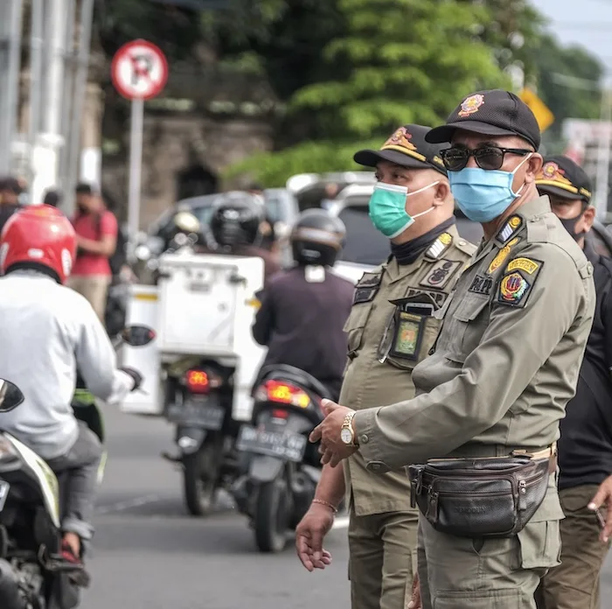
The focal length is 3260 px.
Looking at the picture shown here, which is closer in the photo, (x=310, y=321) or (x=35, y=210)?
(x=35, y=210)

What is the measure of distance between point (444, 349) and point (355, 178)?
35683 mm

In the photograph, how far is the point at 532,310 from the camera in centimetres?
739

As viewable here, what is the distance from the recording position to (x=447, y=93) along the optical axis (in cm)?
6637

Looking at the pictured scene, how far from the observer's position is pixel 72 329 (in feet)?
39.6

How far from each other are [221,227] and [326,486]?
36.1ft

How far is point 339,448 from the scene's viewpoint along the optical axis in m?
7.86

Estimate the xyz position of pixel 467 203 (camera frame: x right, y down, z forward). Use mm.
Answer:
(396, -248, 8008)

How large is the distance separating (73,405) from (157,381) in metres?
6.86

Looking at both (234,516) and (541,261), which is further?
(234,516)

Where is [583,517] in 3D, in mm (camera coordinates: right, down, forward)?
(899, 689, 10570)

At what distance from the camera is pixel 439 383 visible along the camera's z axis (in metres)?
7.77

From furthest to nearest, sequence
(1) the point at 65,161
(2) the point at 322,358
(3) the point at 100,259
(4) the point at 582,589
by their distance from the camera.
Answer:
(1) the point at 65,161 → (3) the point at 100,259 → (2) the point at 322,358 → (4) the point at 582,589

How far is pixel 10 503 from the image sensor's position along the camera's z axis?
38.8ft

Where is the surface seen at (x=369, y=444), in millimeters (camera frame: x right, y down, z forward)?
(149, 328, 7684)

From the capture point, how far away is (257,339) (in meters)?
17.8

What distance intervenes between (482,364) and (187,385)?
12239 millimetres

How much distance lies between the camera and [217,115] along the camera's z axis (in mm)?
76500

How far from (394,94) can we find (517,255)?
5998 centimetres

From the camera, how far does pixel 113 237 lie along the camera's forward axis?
32562 mm

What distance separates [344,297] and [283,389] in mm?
896

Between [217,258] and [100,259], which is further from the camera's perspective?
[100,259]

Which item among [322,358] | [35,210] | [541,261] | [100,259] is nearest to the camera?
[541,261]
